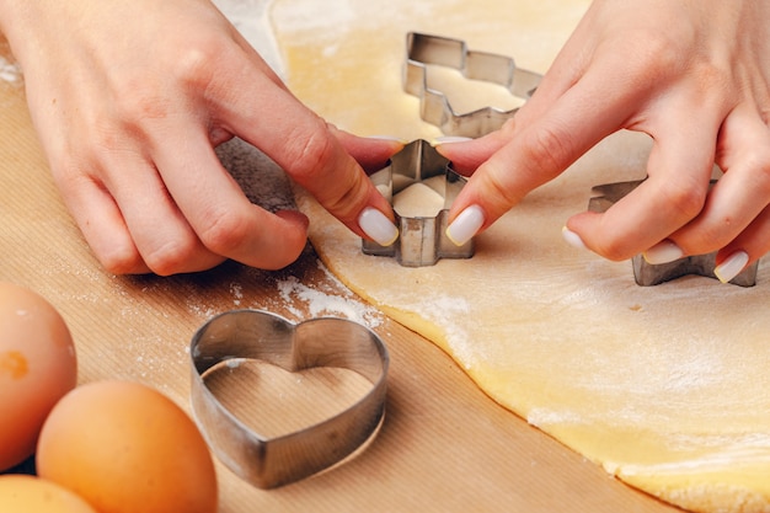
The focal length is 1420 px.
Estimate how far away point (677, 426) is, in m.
0.440
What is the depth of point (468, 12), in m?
0.633
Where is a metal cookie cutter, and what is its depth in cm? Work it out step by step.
Position in the image: (287, 357)
Edges: (193, 391), (383, 391)
Apparent span = 383 - 193 = 190 px
True span: about 5.8 cm
Depth = focal length * true span / apparent span = 1420 * 5.8 / 190 = 43.3 cm
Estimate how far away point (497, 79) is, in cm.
58.9
